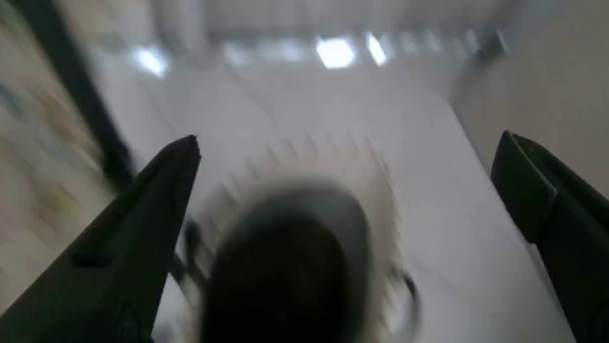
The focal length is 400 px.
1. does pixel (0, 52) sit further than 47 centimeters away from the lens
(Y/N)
Y.
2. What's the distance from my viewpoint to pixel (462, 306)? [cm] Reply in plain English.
From the viewpoint of this photo, pixel (462, 306) is 110 centimeters away.
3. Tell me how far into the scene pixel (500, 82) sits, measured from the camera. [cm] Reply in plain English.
The distance from the camera to pixel (500, 82) is 119 centimeters.
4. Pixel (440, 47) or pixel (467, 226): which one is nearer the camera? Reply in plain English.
Between pixel (467, 226) and pixel (440, 47), the nearer to the camera turns out to be pixel (467, 226).
